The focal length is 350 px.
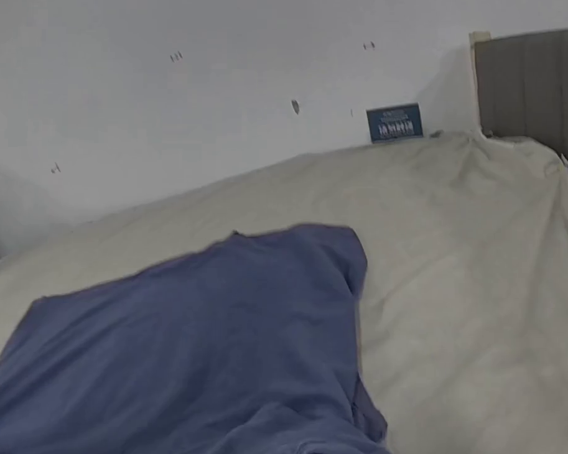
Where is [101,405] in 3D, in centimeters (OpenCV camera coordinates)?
(-20.0, 17.9, 31.2)

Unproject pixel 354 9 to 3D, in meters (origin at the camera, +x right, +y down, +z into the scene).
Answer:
(0.208, -0.714, 1.012)

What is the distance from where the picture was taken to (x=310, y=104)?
45.03 inches

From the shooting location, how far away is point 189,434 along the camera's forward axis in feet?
0.849

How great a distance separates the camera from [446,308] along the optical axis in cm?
32.4

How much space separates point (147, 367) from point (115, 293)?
23.5cm

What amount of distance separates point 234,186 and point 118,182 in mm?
577

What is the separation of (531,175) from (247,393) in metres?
0.613

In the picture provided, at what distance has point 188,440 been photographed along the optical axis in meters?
0.254

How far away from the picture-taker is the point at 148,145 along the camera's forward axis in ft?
4.039

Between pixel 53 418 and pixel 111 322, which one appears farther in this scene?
pixel 111 322

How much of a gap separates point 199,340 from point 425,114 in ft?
3.500

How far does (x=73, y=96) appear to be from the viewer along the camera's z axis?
3.837ft

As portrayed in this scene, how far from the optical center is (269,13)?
104.0 cm

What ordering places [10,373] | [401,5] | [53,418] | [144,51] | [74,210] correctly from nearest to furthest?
[53,418] < [10,373] < [401,5] < [144,51] < [74,210]

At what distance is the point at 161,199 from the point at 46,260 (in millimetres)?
431

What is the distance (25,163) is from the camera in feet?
4.202

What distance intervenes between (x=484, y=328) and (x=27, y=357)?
0.622 m

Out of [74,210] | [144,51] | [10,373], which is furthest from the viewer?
[74,210]

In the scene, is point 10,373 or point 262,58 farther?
point 262,58

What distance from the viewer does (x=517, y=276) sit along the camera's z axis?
333mm

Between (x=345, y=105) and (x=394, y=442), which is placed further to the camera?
(x=345, y=105)

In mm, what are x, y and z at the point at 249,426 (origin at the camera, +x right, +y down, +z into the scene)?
(-29, 151, 239)
